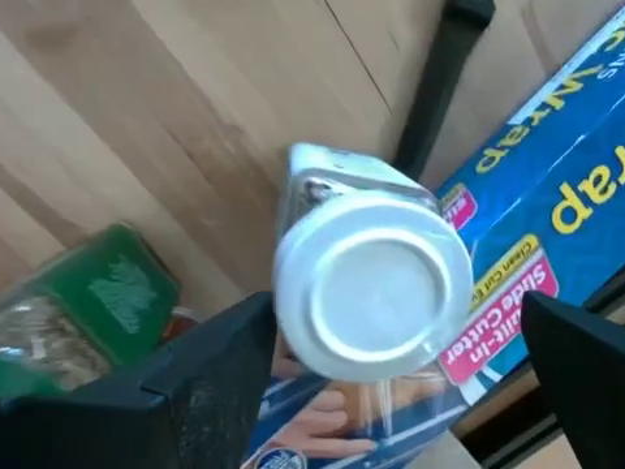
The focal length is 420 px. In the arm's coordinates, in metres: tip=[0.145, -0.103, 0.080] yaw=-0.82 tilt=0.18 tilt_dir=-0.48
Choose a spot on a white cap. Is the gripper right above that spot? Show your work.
White cap: at (373, 271)
Going straight down, the gripper lands at: (403, 308)
Error right in the image ≈ -0.010 m
Error up in the image ≈ 0.015 m
Image right, in the arm's axes = (cos(yaw), sin(yaw)) = (cos(-0.82), sin(-0.82)) = (0.682, -0.731)
Image up, in the arm's axes = (-sin(yaw), cos(yaw)) = (0.731, 0.682)
Move = error right · image right + error up · image up = -0.010 · (0.682, -0.731) + 0.015 · (0.731, 0.682) = (0.004, 0.018) m
Target = tip + move = (0.145, -0.103) + (0.004, 0.018) = (0.149, -0.085) m
Distance to move = √(0.004² + 0.018²) = 0.018 m
Lined up (within 0.02 m)? 0.018 < 0.02, so yes
